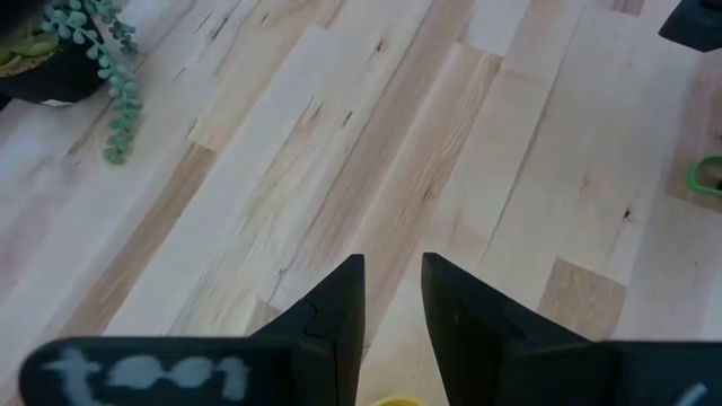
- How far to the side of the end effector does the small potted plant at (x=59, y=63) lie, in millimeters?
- Left 252 millimeters.
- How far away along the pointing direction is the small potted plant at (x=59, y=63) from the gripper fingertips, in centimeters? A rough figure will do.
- Around 21 centimeters.
